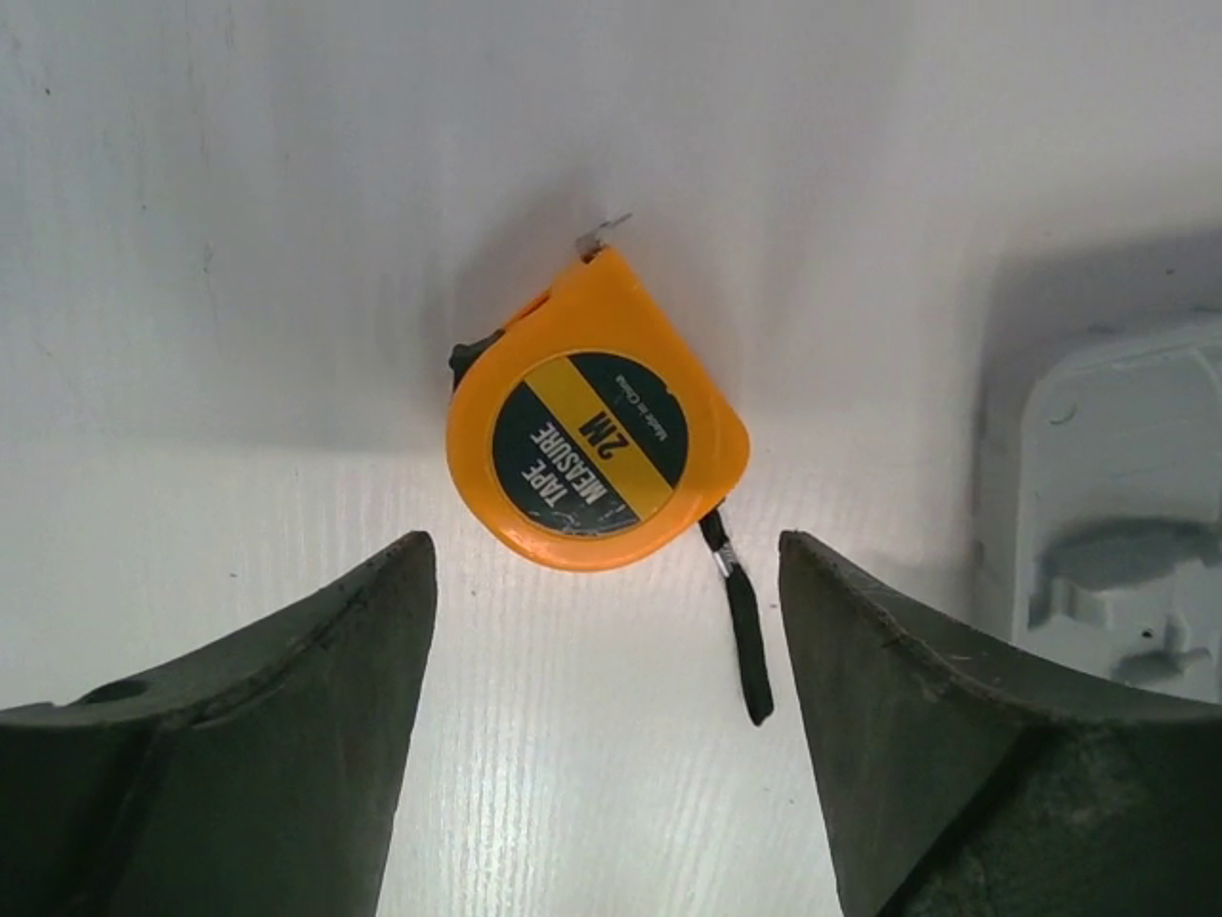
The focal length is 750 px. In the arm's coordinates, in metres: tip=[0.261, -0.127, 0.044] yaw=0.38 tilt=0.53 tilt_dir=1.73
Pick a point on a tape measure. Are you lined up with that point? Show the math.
Tape measure: at (596, 440)
Going straight down, the gripper lands at: (599, 525)
Gap right in the image ≈ 0.000 m
Gap up in the image ≈ 0.019 m
Image right, in the arm's axes = (cos(yaw), sin(yaw)) = (cos(0.38), sin(0.38)) = (0.929, 0.371)
Image up, in the arm's axes = (-sin(yaw), cos(yaw)) = (-0.371, 0.929)
Move = gap right × image right + gap up × image up = 0.000 × (0.929, 0.371) + 0.019 × (-0.371, 0.929) = (-0.007, 0.018) m
Target = tip + move = (0.261, -0.127) + (-0.007, 0.018) = (0.254, -0.109) m
Distance to move = √((-0.007)² + 0.018²) = 0.019 m
Lined up (within 0.02 m)? 0.019 < 0.02, so yes
